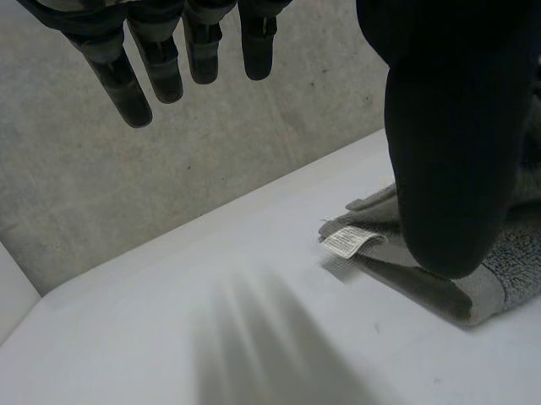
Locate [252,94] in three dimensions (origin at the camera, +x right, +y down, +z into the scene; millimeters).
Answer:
(-38, -224, 671)

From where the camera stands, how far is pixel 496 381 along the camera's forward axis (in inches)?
6.11

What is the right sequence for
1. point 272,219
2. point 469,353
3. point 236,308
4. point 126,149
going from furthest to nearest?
point 126,149, point 272,219, point 236,308, point 469,353

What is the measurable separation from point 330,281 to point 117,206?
50.1cm

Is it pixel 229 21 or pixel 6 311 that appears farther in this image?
pixel 229 21

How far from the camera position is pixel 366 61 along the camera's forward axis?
2.376 feet

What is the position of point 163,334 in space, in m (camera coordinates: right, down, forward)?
(-0.103, 0.123, 0.314)

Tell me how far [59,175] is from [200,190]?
0.840 feet

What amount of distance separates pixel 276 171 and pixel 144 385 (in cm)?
51.7

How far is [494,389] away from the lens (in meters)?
0.15

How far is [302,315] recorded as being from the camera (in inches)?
10.18

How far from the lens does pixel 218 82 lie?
647 mm

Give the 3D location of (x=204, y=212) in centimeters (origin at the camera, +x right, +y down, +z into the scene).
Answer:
(-13.7, 1.4, 68.7)

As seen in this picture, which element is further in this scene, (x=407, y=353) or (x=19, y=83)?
(x=19, y=83)

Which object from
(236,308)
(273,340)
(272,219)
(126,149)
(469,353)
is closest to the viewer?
(469,353)

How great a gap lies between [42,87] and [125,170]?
0.627 feet

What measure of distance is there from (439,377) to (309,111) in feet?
2.02

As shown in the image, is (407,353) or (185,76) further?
(185,76)

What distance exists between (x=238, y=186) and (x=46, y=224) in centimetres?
36.7

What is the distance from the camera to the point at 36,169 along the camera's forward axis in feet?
1.94

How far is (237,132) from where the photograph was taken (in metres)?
0.68

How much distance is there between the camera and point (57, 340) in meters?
0.40

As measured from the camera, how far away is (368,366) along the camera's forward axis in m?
0.19
